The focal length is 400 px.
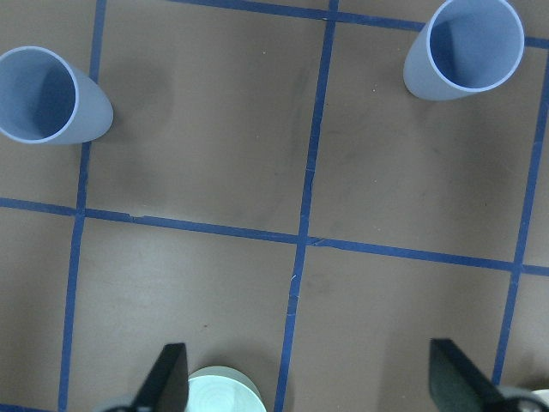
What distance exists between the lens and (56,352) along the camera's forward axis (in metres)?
0.451

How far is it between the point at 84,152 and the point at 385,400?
432 mm

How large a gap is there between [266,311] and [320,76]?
10.25 inches

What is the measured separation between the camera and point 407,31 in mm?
417

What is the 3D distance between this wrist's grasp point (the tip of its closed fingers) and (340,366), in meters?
0.317

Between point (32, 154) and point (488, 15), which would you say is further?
point (32, 154)

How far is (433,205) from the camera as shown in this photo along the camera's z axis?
430mm

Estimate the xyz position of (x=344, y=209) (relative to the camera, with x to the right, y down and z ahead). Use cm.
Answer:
(7.4, 0.4, 43.2)

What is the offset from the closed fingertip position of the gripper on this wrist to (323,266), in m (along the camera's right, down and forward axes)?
(0.040, 0.009, 0.278)

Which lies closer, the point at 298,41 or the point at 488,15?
the point at 488,15

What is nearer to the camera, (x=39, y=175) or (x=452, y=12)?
(x=452, y=12)

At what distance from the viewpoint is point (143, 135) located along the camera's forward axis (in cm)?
43.0

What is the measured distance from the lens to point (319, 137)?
427mm

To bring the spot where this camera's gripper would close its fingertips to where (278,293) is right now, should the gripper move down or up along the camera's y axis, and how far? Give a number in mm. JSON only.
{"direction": "down", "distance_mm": 40}

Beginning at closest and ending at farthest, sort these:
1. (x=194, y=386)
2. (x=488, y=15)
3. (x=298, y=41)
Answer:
(x=488, y=15) < (x=298, y=41) < (x=194, y=386)

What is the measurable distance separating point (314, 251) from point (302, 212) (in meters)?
0.045

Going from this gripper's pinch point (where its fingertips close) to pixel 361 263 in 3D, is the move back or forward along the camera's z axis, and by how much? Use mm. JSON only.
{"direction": "forward", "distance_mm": 277}

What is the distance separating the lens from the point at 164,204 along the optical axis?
0.435 meters

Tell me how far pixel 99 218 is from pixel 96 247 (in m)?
0.033

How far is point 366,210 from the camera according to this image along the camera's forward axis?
1.417 feet

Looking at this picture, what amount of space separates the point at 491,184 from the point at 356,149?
0.491ft

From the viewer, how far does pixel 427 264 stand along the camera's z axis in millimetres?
436

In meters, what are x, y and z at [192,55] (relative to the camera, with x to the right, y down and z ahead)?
(-0.088, -0.159, 0.422)

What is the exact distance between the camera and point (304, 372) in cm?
44.8

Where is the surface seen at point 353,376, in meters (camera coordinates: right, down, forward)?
(0.087, 0.191, 0.447)

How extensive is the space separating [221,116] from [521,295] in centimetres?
38.1

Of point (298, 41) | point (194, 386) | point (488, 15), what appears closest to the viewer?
point (488, 15)
